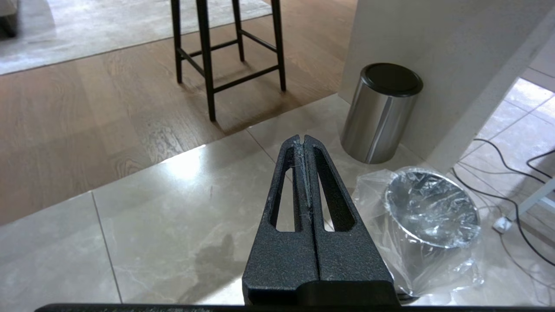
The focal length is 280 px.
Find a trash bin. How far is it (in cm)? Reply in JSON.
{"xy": [390, 85], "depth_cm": 93.8}
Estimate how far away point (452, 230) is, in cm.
59.9
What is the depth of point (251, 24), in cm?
211.8
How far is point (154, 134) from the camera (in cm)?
123.8
